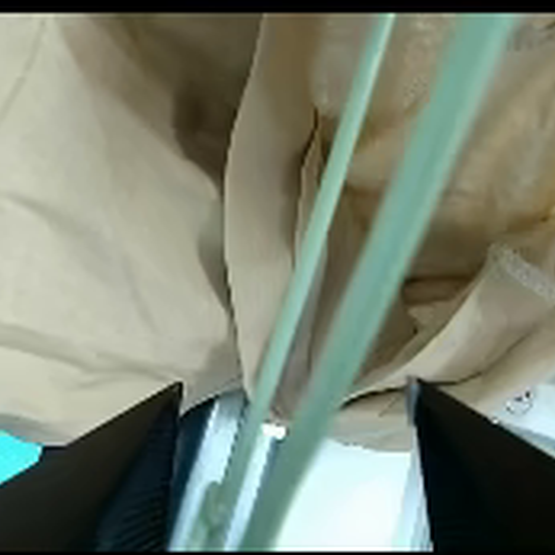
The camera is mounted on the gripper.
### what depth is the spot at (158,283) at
0.293 meters.

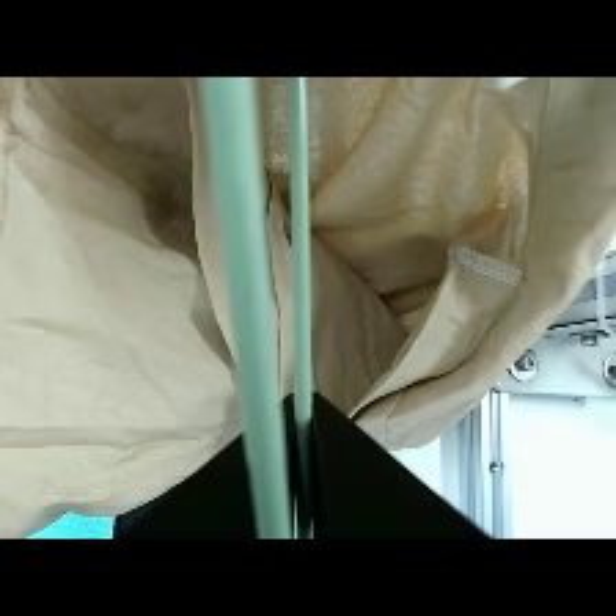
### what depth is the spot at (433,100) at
0.298 meters.

